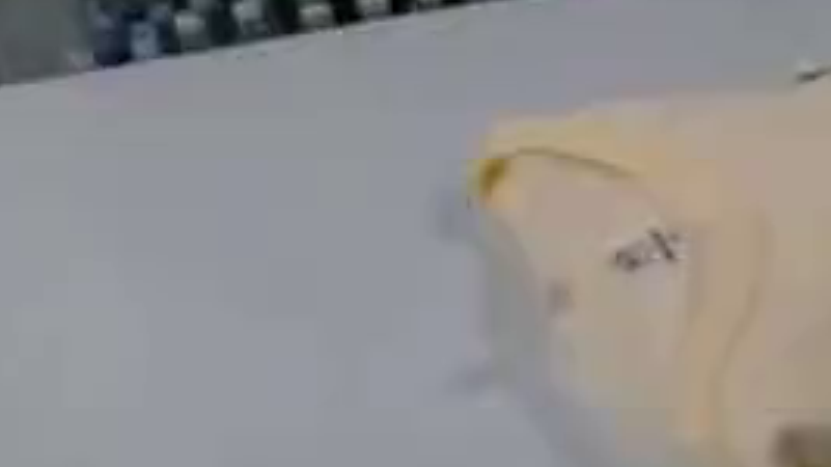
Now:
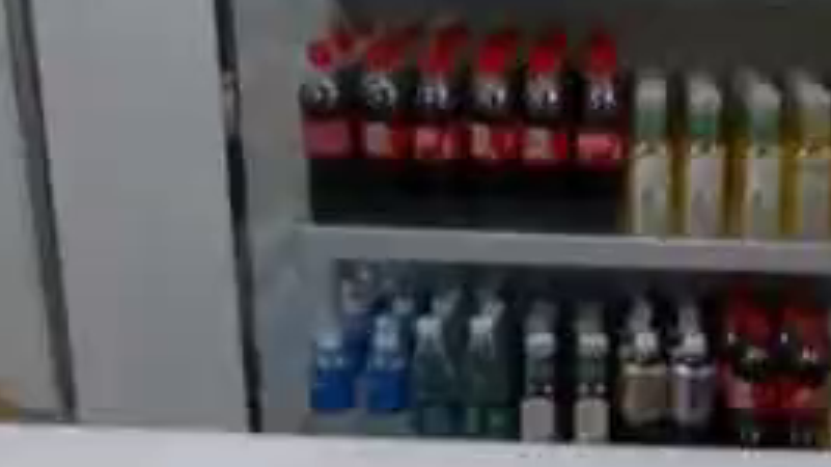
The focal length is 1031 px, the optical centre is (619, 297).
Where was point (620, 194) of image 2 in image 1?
out of view
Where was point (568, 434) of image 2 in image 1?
hidden
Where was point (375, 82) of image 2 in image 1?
out of view
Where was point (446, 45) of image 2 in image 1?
out of view
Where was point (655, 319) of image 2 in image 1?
out of view
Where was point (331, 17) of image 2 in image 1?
out of view
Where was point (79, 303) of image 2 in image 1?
out of view
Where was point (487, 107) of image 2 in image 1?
out of view
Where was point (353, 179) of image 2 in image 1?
out of view
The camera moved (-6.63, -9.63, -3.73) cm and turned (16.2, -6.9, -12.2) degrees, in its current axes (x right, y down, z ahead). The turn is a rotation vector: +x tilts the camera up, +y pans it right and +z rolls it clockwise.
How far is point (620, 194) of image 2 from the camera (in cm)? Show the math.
Same point in image 1: out of view, so can't triangulate
Depth ≈ 140.4 cm
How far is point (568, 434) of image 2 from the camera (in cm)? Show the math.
Same point in image 1: hidden, so can't triangulate
Depth ≈ 147.9 cm
